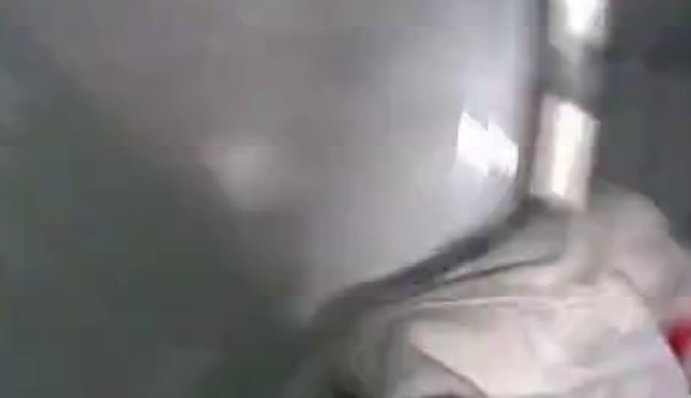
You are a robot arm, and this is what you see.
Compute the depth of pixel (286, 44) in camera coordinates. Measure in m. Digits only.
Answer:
0.23
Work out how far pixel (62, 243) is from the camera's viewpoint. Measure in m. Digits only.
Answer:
0.21
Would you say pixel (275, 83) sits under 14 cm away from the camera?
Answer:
no
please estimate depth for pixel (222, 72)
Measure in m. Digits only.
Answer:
0.23
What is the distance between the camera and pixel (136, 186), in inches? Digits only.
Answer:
9
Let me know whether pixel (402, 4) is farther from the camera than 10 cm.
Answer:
yes
